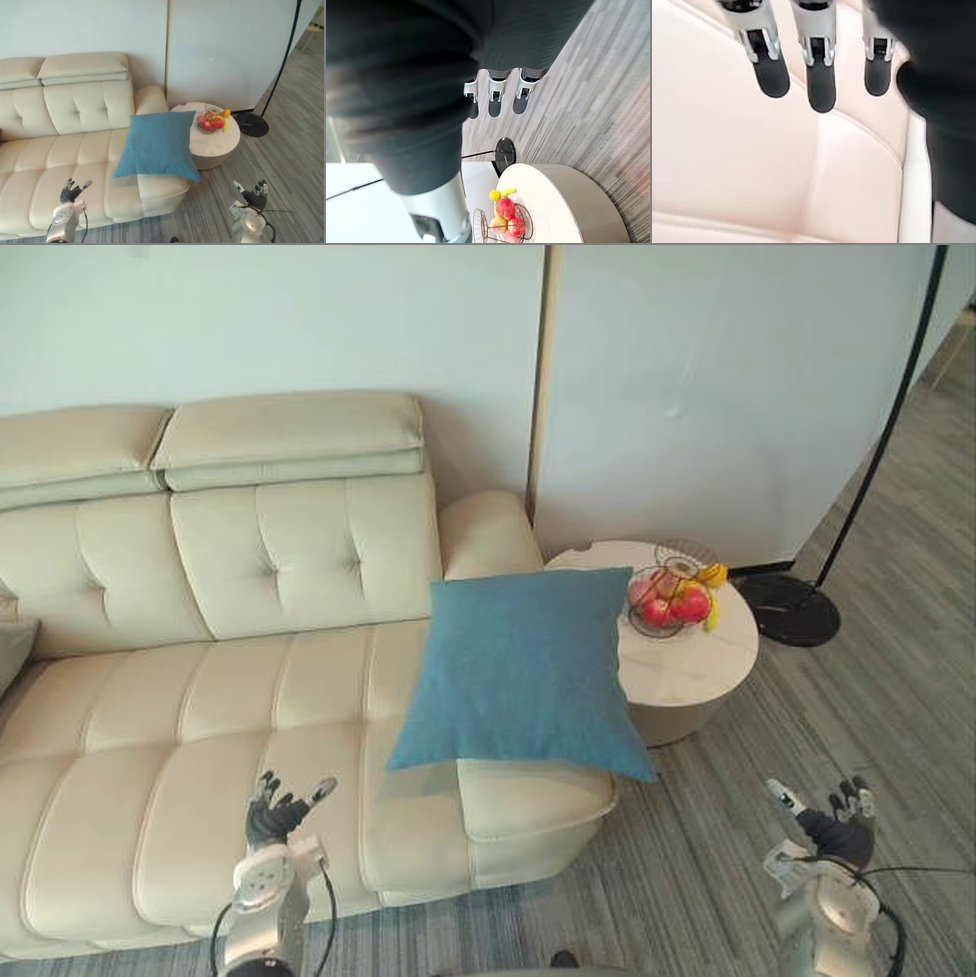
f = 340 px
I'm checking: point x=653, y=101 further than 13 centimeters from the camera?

Yes

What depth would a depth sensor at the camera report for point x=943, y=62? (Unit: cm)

5.7 centimeters

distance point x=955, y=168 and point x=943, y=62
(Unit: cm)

2.0 centimeters

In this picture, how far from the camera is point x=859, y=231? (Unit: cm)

49.5 centimeters

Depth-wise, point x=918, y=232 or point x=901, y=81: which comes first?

Point x=901, y=81

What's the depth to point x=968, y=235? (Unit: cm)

6.3 centimeters

